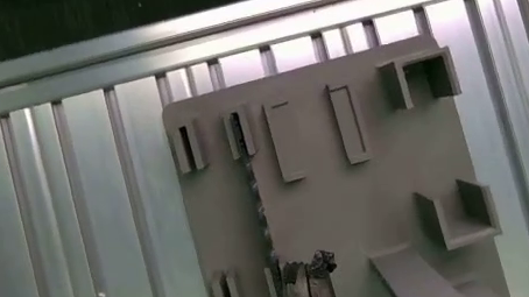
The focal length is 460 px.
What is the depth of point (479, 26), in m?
0.349
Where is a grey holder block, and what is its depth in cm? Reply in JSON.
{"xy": [460, 220], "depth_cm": 32.1}
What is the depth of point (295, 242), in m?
0.329
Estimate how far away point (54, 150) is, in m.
0.337
